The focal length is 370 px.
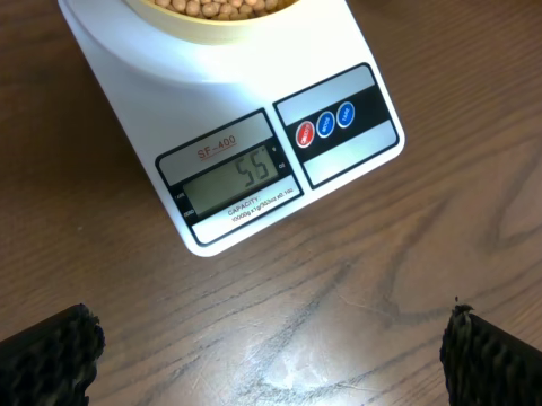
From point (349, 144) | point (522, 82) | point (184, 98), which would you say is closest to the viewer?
point (184, 98)

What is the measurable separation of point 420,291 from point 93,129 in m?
0.229

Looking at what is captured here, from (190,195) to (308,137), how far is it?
0.076m

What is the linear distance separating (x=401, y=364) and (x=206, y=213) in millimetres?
162

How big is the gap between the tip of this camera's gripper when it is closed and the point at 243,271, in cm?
12.8

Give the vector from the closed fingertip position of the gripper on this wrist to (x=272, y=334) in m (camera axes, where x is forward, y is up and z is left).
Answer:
(0.127, -0.046, 0.000)

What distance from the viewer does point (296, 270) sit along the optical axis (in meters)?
0.228

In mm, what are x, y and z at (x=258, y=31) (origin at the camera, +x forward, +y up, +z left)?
(164, 77, 6)

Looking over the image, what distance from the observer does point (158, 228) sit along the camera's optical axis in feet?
0.701

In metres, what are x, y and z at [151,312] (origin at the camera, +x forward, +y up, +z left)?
(0.210, -0.063, 0.068)

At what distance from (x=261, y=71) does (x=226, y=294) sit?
131 mm

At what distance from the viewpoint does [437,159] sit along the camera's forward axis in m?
0.253

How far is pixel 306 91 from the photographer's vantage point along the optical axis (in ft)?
0.701

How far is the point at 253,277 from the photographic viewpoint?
223mm

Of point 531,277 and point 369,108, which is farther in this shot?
point 531,277

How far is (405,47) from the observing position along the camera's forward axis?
25.4 cm

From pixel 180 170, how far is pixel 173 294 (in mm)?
72

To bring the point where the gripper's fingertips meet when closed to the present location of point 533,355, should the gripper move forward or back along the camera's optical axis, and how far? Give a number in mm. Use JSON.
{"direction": "back", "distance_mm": 25}

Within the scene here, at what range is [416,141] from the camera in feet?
0.822

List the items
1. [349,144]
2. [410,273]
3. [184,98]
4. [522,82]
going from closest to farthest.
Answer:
1. [184,98]
2. [349,144]
3. [410,273]
4. [522,82]

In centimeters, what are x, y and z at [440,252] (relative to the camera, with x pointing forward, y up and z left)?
(24.9, -3.4, -11.7)

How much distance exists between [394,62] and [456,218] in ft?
0.382

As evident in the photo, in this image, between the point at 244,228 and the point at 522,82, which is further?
the point at 522,82

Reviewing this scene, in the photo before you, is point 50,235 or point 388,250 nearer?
point 50,235

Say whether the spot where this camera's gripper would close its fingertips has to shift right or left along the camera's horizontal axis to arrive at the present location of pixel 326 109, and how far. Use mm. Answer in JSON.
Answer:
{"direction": "right", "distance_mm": 32}

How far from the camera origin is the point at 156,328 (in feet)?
0.688

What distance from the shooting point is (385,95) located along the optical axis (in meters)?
0.227
